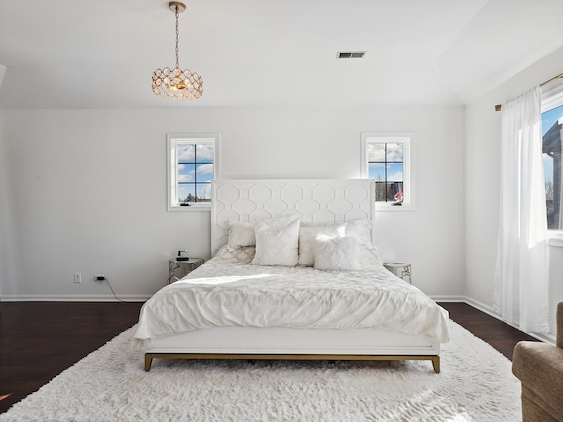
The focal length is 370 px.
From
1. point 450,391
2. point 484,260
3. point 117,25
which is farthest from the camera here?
point 484,260

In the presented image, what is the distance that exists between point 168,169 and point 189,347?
109 inches

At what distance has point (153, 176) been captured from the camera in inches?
194

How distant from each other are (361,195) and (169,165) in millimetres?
2520

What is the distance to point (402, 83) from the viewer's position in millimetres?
4407

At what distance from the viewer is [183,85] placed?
2927 mm

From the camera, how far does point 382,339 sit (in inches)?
105

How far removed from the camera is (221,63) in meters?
4.11

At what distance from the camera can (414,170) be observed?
4.76 meters

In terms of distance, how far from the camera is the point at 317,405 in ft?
7.22

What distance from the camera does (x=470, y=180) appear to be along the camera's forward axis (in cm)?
459

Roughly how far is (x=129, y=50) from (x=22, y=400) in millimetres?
3186

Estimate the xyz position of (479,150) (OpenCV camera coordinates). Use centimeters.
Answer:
(236, -73, 438)

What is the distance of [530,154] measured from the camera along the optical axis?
10.8 ft

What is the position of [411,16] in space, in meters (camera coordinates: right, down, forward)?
(1.09, -1.63, 3.09)

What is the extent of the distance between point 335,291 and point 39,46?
3756 millimetres

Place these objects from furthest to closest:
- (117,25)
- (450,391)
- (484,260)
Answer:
(484,260) > (117,25) > (450,391)

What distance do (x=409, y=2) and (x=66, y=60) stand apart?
3.58 meters

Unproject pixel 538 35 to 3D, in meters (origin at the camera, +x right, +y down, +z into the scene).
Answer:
(2.16, -1.48, 3.07)

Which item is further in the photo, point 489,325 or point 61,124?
point 61,124

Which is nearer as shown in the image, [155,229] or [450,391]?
[450,391]

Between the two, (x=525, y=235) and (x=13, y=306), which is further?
(x=13, y=306)

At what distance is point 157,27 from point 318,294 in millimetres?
2716
